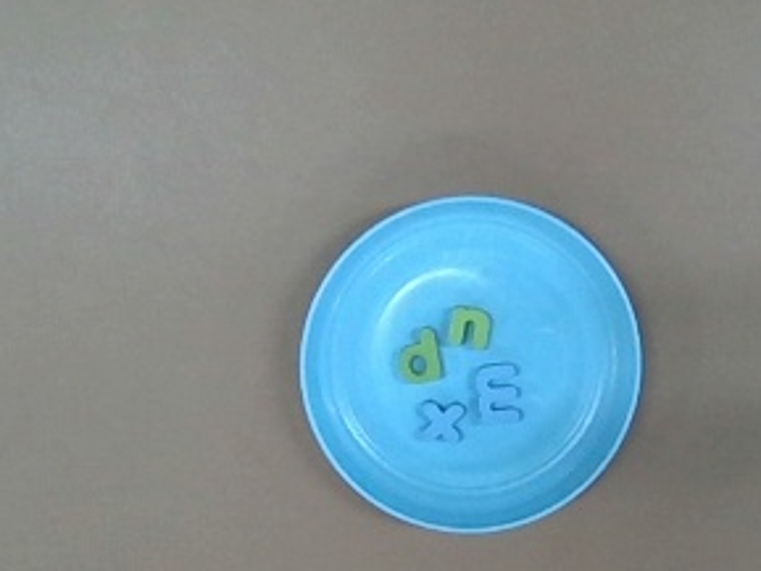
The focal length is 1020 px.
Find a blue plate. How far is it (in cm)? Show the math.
Position in the image: (470, 340)
Edge pixels: (301, 365), (641, 365)
Size in pixels = 641 - 301 = 340 px
True size ~ 20.0 cm
Depth = focal length * true size / size in pixels = 1020 * 20.0 / 340 = 60.0 cm
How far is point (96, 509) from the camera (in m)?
0.624
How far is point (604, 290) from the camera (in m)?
0.604
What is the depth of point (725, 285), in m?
0.624
